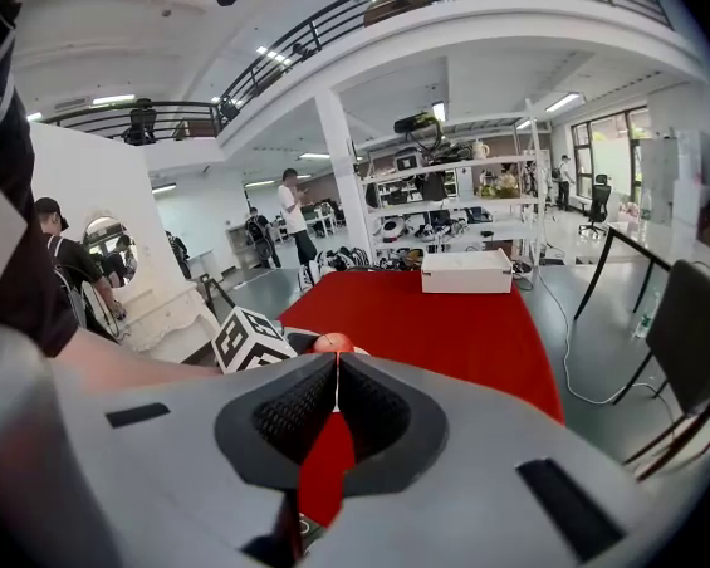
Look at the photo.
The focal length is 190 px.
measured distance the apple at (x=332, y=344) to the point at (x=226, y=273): 5.01 meters
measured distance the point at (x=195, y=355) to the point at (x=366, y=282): 1.87 meters
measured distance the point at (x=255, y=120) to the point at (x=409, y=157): 2.40 meters
